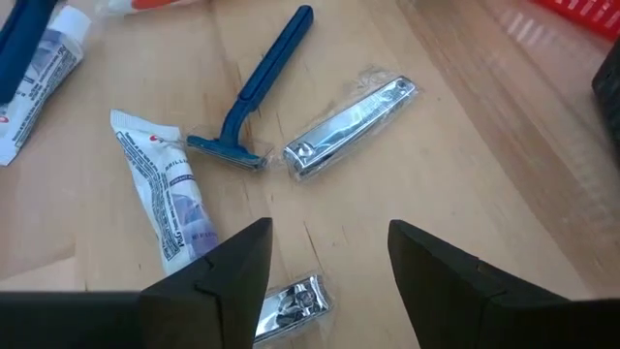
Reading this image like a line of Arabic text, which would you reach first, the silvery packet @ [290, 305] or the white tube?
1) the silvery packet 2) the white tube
1
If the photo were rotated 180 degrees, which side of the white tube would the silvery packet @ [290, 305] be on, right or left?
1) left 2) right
1
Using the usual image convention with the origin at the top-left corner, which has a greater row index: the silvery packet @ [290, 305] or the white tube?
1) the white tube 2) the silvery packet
2
